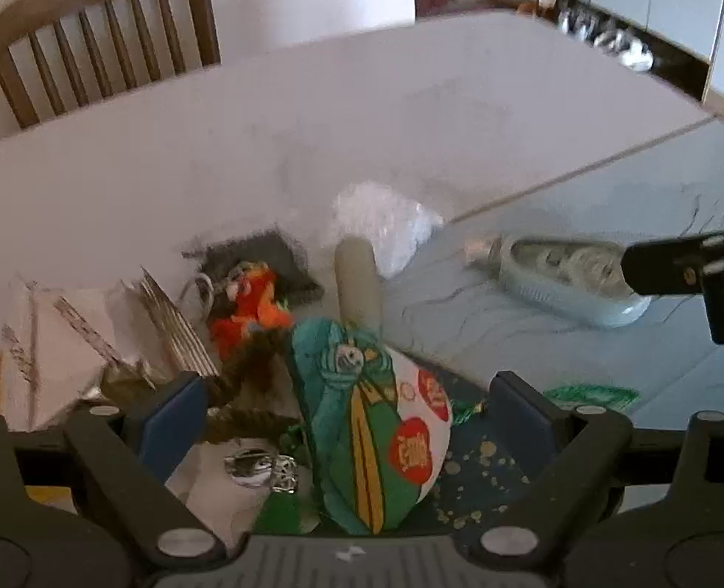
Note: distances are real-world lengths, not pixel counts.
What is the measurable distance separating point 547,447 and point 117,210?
317mm

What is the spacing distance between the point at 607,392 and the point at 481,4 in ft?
8.940

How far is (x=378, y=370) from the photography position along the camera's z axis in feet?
0.625

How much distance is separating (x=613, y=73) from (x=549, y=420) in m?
0.425

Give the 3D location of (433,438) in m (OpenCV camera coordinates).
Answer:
(0.025, 0.051, 0.190)

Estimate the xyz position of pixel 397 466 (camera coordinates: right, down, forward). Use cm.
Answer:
(1.2, 5.8, 17.8)

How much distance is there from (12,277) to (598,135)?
40.9cm

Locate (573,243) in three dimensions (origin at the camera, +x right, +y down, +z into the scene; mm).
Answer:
(109, -25, 270)

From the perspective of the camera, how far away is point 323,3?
1131 mm

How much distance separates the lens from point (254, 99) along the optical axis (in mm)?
419

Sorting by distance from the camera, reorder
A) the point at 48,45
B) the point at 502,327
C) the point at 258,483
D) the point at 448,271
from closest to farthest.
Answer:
the point at 258,483 < the point at 502,327 < the point at 448,271 < the point at 48,45

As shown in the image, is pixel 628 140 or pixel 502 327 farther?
pixel 628 140

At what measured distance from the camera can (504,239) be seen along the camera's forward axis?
276 mm

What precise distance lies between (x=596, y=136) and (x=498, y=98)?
3.29 inches

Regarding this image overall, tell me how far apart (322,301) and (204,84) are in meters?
0.280

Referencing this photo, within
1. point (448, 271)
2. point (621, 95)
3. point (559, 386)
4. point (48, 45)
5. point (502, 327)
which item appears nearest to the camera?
point (559, 386)

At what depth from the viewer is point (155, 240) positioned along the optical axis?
31.5cm

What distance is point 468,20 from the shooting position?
1.666ft

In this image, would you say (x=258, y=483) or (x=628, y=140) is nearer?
(x=258, y=483)

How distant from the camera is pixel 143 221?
0.329 metres

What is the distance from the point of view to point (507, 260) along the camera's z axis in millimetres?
265

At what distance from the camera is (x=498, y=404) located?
0.137 metres

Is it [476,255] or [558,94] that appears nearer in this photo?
[476,255]
